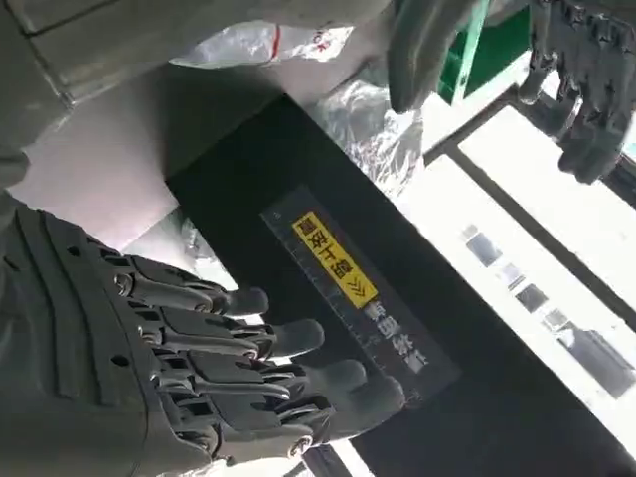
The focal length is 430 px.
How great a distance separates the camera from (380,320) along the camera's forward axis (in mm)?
324

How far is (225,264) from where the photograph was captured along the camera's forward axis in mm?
352

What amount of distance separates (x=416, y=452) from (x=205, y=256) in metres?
0.264

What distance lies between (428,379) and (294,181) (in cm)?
19.4

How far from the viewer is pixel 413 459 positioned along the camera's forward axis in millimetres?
283

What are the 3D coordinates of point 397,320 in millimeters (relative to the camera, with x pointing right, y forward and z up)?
(59, 323, -61)

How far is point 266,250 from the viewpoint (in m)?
0.355

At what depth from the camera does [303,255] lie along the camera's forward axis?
0.350 meters

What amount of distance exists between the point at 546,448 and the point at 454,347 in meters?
0.083

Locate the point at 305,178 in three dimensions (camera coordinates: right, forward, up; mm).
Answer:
(-11, 380, 53)

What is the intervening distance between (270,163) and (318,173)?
0.045m

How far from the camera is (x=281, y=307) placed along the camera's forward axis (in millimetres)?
333

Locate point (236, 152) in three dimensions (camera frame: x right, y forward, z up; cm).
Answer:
(-7.6, 39.8, 8.0)

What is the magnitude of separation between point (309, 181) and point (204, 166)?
100mm

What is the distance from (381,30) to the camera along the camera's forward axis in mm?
451

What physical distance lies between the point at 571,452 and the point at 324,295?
19.3cm

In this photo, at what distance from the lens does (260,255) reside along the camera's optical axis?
353 millimetres

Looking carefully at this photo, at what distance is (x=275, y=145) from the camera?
397 millimetres
